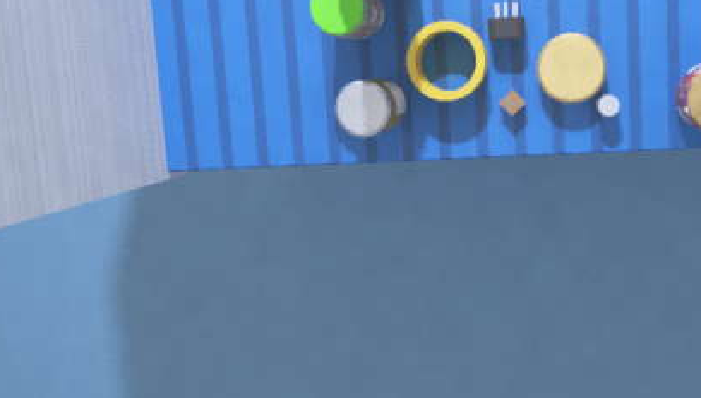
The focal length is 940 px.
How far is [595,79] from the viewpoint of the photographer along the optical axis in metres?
1.129

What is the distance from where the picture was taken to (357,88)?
110.6cm

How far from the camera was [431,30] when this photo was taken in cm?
115.2

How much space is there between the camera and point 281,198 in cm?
193.8

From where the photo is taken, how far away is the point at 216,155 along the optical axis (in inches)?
50.53

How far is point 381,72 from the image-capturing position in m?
1.220

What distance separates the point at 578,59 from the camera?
3.708 feet

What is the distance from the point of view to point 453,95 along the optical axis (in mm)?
1157

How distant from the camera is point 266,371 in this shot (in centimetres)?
199.8
